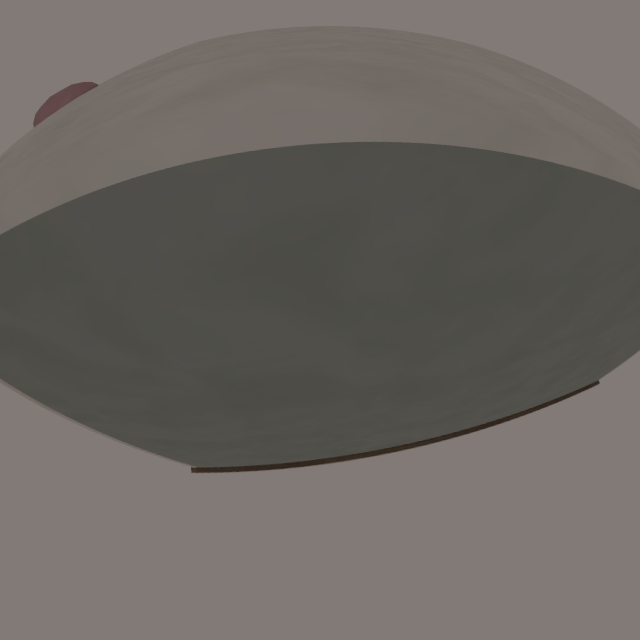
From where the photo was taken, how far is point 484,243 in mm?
455

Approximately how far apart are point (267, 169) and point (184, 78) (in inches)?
19.61

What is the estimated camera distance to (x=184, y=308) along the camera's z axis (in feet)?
1.630

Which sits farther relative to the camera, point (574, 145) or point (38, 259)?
point (38, 259)

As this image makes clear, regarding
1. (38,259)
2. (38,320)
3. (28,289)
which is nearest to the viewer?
(38,259)

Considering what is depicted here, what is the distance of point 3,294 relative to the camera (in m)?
0.357

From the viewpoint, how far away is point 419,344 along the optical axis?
2.448ft

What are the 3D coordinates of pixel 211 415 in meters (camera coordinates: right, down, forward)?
(-0.403, 0.354, 1.030)

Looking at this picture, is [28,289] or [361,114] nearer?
[361,114]

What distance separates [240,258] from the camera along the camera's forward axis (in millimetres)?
422

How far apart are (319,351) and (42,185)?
2.063 ft

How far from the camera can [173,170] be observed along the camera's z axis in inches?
11.25

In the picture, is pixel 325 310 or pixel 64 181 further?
pixel 325 310

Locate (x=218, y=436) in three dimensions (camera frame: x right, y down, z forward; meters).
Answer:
(-0.492, 0.565, 1.330)

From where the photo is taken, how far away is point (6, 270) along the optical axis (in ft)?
1.044

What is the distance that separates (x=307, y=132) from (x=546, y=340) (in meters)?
1.115

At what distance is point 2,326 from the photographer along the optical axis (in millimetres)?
427

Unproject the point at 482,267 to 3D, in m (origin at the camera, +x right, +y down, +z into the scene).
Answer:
(0.309, -0.100, 0.510)

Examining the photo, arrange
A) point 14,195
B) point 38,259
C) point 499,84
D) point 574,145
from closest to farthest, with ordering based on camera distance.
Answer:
1. point 14,195
2. point 574,145
3. point 38,259
4. point 499,84

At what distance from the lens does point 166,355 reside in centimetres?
62.5

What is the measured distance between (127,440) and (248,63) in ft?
5.852

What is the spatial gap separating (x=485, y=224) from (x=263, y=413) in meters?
0.945

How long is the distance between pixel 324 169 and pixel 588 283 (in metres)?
0.821
